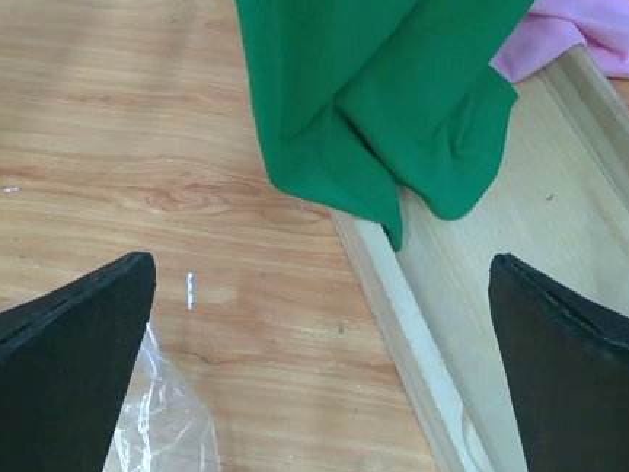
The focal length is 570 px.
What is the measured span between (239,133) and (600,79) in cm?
28.9

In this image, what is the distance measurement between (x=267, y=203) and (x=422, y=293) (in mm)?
132

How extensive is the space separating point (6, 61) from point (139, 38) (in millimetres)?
107

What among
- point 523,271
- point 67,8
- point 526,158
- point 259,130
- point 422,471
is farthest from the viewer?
point 67,8

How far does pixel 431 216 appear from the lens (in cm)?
42.2

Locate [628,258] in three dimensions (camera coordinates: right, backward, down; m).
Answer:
(0.237, -0.415, 0.017)

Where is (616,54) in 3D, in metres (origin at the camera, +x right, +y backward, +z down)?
(0.275, -0.489, -0.165)

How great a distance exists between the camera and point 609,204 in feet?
1.420

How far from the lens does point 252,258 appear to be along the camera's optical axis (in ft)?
1.346

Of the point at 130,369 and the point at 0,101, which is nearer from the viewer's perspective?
the point at 130,369

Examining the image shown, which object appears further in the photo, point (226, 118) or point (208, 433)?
point (226, 118)

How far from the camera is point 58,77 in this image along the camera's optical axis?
464 mm

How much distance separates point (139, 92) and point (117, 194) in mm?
94

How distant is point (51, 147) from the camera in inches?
17.24

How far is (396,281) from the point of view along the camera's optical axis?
1.153ft

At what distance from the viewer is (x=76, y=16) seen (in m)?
0.490

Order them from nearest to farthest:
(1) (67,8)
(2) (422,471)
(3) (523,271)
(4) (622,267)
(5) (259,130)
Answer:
1. (3) (523,271)
2. (5) (259,130)
3. (2) (422,471)
4. (4) (622,267)
5. (1) (67,8)

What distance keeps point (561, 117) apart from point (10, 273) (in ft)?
1.444

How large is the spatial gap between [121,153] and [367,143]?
0.191 metres

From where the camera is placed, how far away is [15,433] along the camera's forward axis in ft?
0.304

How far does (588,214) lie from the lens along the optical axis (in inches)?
16.89

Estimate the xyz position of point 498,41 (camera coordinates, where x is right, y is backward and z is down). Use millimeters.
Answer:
(124, -367, -131)
